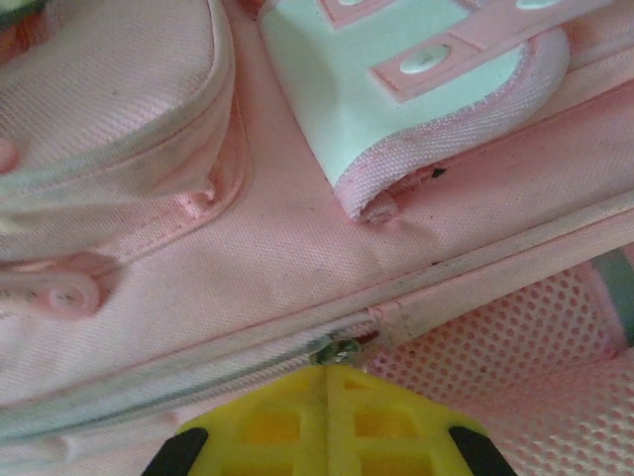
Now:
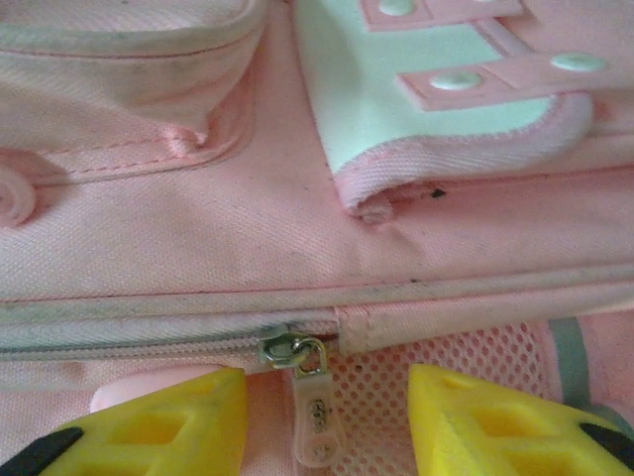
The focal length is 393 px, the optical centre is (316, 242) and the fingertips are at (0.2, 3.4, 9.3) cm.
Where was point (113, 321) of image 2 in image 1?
[185, 371]
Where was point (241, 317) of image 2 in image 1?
[288, 339]
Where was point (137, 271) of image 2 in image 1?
[191, 324]
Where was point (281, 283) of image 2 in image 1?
[314, 300]
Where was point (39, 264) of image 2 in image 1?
[115, 341]
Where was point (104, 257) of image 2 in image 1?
[162, 320]
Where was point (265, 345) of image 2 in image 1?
[316, 358]
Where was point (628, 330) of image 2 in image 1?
out of view
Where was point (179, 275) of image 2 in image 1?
[226, 318]
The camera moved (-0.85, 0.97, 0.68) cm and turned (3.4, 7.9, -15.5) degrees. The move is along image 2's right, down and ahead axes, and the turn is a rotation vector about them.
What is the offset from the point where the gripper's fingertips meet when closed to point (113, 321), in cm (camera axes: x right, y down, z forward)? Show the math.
Same point in image 1: (185, 371)
Lens distortion: small
Corrected for the turn = (185, 371) rotated by (-3.4, -7.9, 15.5) degrees = (82, 355)
Shift in y = 355 - 321 = 34 px
Pixels from centre = 355 - 242 = 113 px
Depth = (focal length * move down - pixels from centre * move ahead) / shift = (393 * 0.97 - 113 * 0.68) / 34 = (381.21 - 76.84) / 34 = 304.37 / 34 = 9.0 cm
Right of the camera = (x - centre x) * depth / focal length = (113 - 316) * 9.0 / 393 = -4.6 cm
Down from the camera = (y - centre y) * depth / focal length = (321 - 242) * 9.0 / 393 = 1.8 cm
Offset = (right, down, depth) - fingertips = (-4.6, 1.8, 9.0) - (0.2, 3.4, 9.3) = (-4.8, -1.6, -0.3) cm
Would closing now pinch that exact spot? maybe
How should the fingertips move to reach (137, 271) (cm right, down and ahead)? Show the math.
Same point in image 1: (191, 324)
Lens distortion: small
Corrected for the turn = (191, 324) rotated by (-3.4, -7.9, 15.5) degrees = (104, 307)
Shift in y = 307 - 271 = 36 px
Pixels from centre = 307 - 242 = 65 px
Depth = (focal length * move down - pixels from centre * move ahead) / shift = (393 * 0.97 - 65 * 0.68) / 36 = (381.21 - 44.2) / 36 = 337.01 / 36 = 9.4 cm
Right of the camera = (x - centre x) * depth / focal length = (137 - 316) * 9.4 / 393 = -4.3 cm
Down from the camera = (y - centre y) * depth / focal length = (271 - 242) * 9.4 / 393 = 0.7 cm
Offset = (right, down, depth) - fingertips = (-4.3, 0.7, 9.4) - (0.2, 3.4, 9.3) = (-4.5, -2.7, 0.1) cm
Would closing now pinch that exact spot? no
